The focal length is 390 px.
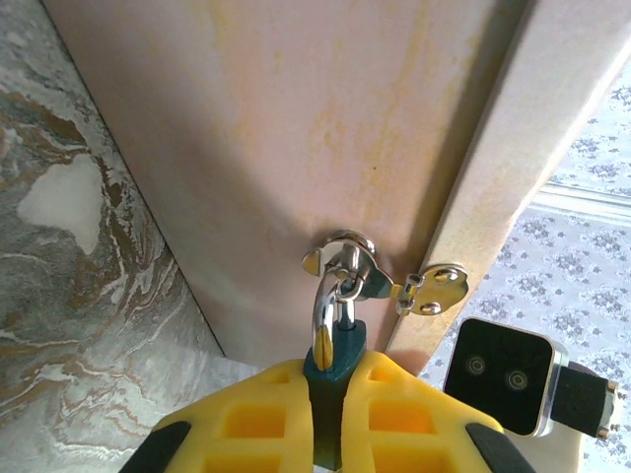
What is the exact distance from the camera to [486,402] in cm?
16.6

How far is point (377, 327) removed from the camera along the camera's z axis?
118mm

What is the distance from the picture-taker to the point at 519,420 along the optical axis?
0.157 metres

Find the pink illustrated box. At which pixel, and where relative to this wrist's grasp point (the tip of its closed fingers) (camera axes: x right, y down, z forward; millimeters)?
(296,118), offset (-5, -56, -26)

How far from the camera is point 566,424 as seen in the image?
155mm

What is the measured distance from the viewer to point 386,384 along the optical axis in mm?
76

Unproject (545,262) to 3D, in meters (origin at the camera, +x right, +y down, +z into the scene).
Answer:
(0.428, 0.048, 0.729)

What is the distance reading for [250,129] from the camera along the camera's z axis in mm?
72

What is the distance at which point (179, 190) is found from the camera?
0.305 feet

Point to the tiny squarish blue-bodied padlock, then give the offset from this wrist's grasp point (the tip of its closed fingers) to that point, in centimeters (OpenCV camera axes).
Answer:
(335, 357), offset (0.2, -1.0, -1.1)

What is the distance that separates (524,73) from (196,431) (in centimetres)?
7.1

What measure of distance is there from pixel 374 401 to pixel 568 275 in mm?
792

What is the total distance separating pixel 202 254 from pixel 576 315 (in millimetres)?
772

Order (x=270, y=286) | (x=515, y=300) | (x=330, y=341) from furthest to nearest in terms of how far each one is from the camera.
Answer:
(x=515, y=300) > (x=270, y=286) > (x=330, y=341)

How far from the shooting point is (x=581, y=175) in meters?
0.706

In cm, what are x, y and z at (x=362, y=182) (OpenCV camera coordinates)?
(0.8, -1.0, 7.5)

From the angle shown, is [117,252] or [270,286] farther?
[270,286]

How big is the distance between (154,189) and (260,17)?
55mm

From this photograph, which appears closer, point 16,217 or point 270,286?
point 16,217
